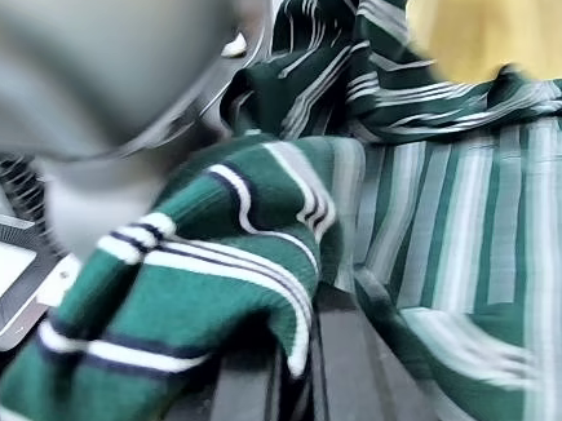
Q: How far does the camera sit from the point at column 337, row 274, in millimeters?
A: About 109 millimeters
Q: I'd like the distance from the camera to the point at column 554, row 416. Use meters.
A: About 0.125 meters
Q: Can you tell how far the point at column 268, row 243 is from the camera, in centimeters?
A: About 7.8 centimeters
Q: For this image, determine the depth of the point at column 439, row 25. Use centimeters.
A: About 33.2 centimeters
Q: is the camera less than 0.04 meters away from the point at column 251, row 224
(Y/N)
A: N
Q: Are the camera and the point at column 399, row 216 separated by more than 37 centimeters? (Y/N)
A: N
